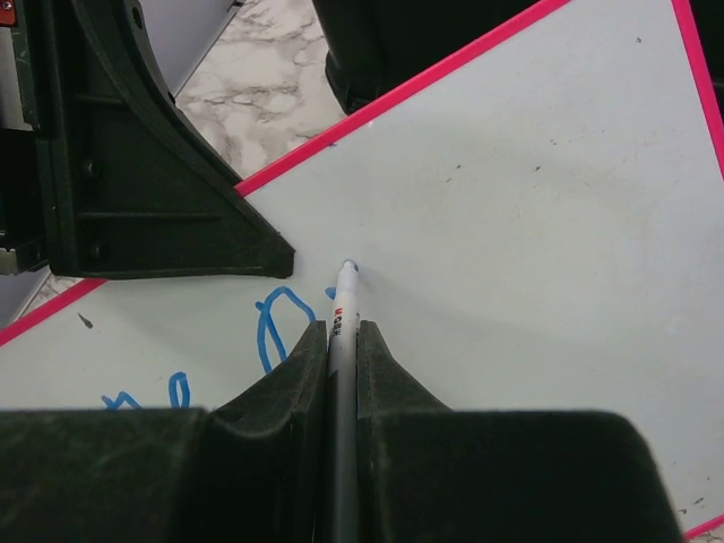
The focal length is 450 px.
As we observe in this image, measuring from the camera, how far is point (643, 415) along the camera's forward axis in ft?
0.752

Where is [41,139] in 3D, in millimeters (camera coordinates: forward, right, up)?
(141, -104, 43)

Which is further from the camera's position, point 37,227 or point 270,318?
point 270,318

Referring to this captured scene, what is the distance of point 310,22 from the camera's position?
541 mm

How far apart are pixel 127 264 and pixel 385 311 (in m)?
0.107

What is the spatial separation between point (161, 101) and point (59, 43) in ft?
0.112

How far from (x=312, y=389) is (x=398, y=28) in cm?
25.2

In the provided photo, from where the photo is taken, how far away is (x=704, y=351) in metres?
0.219

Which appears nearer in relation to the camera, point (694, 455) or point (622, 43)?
point (622, 43)

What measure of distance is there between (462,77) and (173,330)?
16.1 centimetres

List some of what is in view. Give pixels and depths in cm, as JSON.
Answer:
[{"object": "slim white marker", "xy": [342, 296], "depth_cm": 15.8}]

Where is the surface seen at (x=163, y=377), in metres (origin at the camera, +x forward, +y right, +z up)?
(0.201, -0.092, -0.047)

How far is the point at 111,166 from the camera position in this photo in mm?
157

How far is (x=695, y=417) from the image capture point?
23.1 cm

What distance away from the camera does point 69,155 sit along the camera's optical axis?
0.145 metres

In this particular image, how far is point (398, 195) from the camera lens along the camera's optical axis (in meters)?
0.185

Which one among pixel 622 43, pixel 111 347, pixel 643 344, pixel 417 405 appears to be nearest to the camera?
pixel 417 405

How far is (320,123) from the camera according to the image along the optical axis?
1.566 feet
